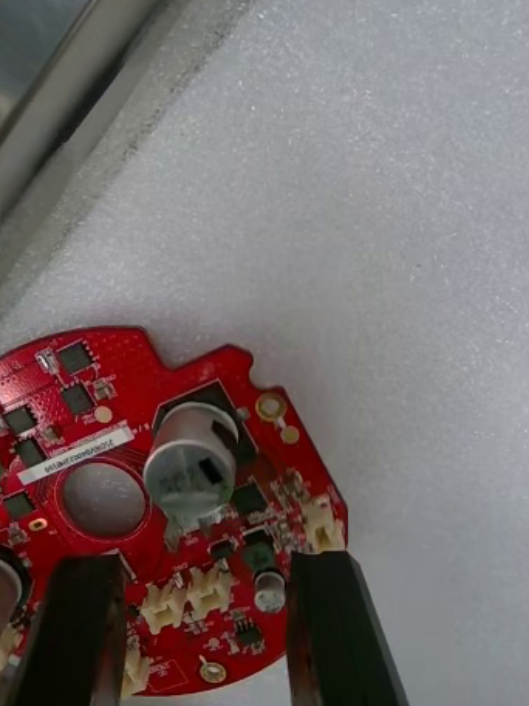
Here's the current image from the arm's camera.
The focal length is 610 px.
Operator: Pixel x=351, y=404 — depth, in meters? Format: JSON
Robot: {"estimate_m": 0.134}
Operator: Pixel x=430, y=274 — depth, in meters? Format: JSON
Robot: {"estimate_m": 0.121}
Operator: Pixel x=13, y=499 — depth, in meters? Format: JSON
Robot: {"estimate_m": 0.128}
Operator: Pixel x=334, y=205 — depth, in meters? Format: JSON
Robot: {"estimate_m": 0.112}
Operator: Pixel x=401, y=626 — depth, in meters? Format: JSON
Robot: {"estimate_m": 0.169}
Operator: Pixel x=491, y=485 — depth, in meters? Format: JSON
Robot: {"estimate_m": 0.149}
